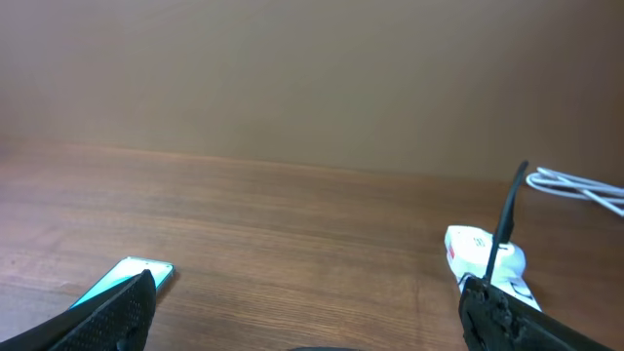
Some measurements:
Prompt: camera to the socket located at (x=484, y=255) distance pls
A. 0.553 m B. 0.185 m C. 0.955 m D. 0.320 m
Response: D

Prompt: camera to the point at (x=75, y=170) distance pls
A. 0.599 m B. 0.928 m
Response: A

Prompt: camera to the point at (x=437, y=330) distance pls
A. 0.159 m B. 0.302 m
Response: B

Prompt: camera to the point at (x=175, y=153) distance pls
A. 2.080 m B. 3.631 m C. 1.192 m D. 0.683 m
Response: D

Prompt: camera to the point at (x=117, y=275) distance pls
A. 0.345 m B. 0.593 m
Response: A

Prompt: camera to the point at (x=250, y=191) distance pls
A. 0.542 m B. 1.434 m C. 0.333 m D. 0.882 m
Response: A

